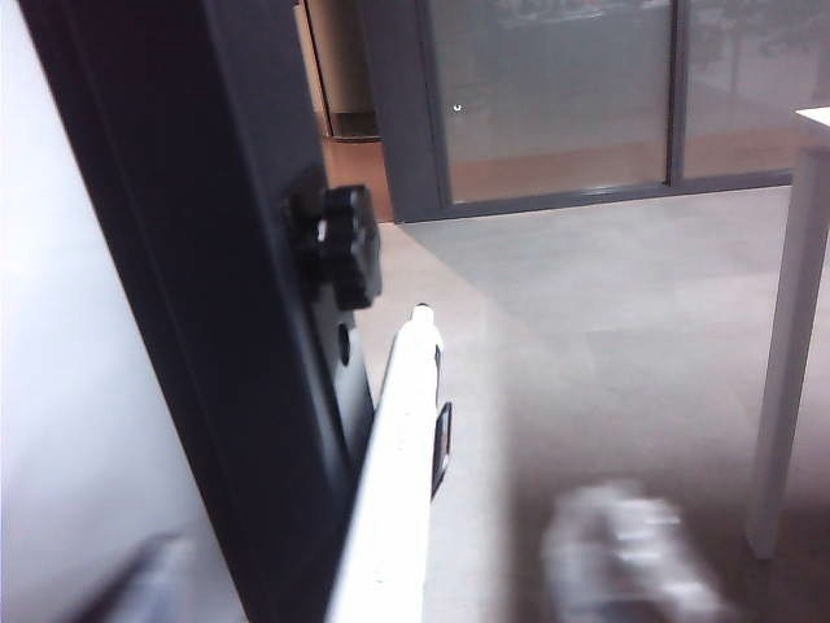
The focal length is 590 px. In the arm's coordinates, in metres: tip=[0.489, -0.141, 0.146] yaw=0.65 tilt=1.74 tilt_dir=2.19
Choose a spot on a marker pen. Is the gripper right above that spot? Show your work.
Marker pen: at (396, 453)
Where the gripper would land: (373, 569)
Gap right in the image ≈ 0.002 m
Gap up in the image ≈ 0.027 m
Image right, in the arm's axes = (cos(yaw), sin(yaw)) = (cos(0.65), sin(0.65)) = (0.796, 0.605)
Image up, in the arm's axes = (-sin(yaw), cos(yaw)) = (-0.605, 0.796)
Move = gap right · image right + gap up · image up = 0.002 · (0.796, 0.605) + 0.027 · (-0.605, 0.796) = (-0.015, 0.023) m
Target = tip + move = (0.489, -0.141) + (-0.015, 0.023) = (0.474, -0.118) m
Distance to move = √((-0.015)² + 0.023²) = 0.027 m
Lined up (within 0.02 m)? 0.027 ≥ 0.02, so no
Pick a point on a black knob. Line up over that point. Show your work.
Black knob: at (344, 245)
Where the gripper would land: (373, 569)
Gap right in the image ≈ 0.000 m
Gap up in the image ≈ 0.024 m
Image right, in the arm's axes = (cos(yaw), sin(yaw)) = (cos(0.65), sin(0.65)) = (0.796, 0.605)
Image up, in the arm's axes = (-sin(yaw), cos(yaw)) = (-0.605, 0.796)
Move = gap right · image right + gap up · image up = 0.000 · (0.796, 0.605) + 0.024 · (-0.605, 0.796) = (-0.015, 0.019) m
Target = tip + move = (0.489, -0.141) + (-0.015, 0.019) = (0.474, -0.122) m
Distance to move = √((-0.015)² + 0.019²) = 0.024 m
Lined up before the move (within 0.02 m)? 0.024 ≥ 0.02, so no
